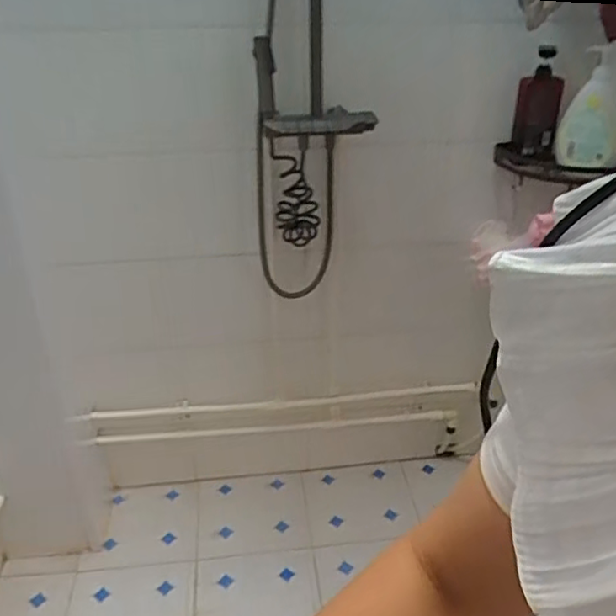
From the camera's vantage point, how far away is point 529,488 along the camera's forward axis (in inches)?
9.81

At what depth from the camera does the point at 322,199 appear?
125.2 cm

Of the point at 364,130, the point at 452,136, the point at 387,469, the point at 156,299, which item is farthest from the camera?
the point at 387,469

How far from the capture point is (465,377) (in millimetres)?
1647

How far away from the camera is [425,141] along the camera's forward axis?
46.14 inches

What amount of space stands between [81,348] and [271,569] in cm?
72.3

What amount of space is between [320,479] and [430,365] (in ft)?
1.52

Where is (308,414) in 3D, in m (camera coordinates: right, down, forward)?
(0.001, 0.282, 1.660)

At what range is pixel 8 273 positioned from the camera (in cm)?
126.1

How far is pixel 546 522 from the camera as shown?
0.24 meters

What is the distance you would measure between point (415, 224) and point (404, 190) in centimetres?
10.5

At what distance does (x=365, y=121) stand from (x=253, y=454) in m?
1.01

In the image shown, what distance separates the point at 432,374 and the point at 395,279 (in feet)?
1.14

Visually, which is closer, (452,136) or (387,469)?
(452,136)

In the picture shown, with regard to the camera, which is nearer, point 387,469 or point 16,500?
point 16,500

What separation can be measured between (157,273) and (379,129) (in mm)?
591

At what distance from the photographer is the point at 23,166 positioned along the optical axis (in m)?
0.99

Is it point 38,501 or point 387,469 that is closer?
point 38,501

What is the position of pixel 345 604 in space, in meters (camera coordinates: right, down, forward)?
(0.021, 0.169, 0.357)

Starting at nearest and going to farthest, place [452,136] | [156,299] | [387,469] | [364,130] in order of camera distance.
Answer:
[364,130], [452,136], [156,299], [387,469]

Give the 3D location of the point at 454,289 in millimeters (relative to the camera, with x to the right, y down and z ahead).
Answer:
(349, -43, 1490)

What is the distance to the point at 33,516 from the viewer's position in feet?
5.14

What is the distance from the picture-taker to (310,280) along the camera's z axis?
1451mm
